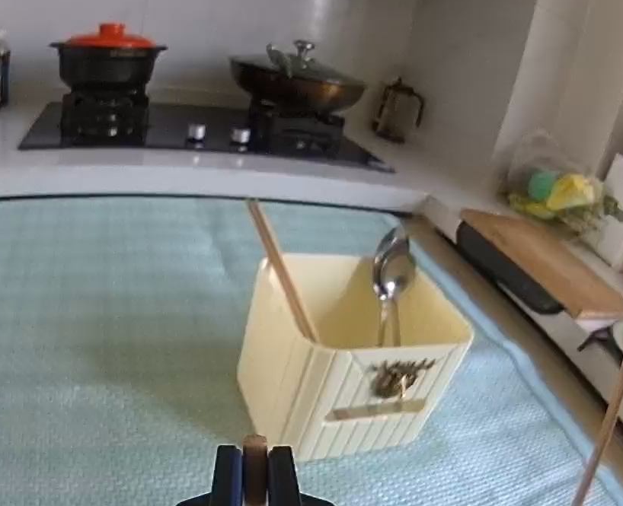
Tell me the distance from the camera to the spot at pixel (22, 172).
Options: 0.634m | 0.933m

0.634m

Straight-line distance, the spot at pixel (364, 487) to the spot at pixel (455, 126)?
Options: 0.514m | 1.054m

1.054m

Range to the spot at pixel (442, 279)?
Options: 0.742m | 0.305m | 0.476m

0.742m

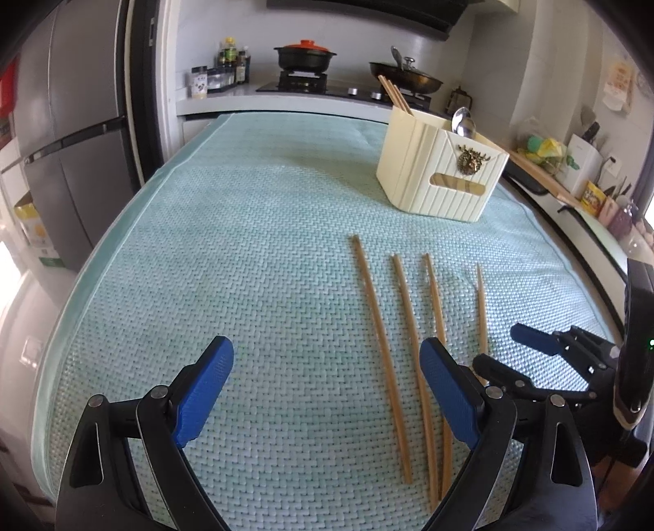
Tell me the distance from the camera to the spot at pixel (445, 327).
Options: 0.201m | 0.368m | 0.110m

0.201m

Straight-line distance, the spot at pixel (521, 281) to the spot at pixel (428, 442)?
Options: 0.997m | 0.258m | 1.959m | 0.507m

0.258m

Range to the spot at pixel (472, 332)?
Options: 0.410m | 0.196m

0.196m

